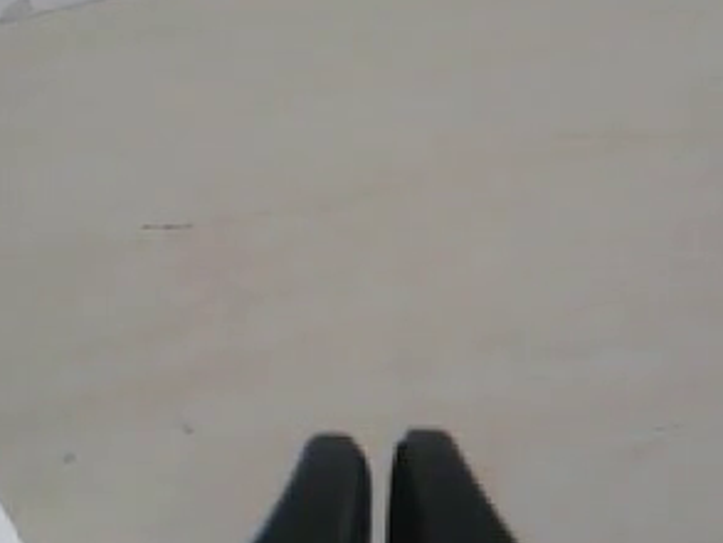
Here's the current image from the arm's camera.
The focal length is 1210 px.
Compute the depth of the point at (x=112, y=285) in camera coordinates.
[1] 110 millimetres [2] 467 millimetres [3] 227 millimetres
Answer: [2]
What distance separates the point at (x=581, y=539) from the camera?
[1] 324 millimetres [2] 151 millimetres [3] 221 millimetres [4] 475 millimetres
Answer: [1]
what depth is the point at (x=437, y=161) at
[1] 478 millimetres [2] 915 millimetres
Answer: [1]
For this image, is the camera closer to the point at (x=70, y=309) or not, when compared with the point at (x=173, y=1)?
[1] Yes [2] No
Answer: [1]
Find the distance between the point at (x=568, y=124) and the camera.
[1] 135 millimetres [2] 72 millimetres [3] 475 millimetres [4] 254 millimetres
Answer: [3]
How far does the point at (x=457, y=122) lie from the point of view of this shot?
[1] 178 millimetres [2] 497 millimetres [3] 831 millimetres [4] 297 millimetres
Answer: [2]
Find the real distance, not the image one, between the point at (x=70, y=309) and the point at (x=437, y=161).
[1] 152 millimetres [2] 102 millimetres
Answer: [1]
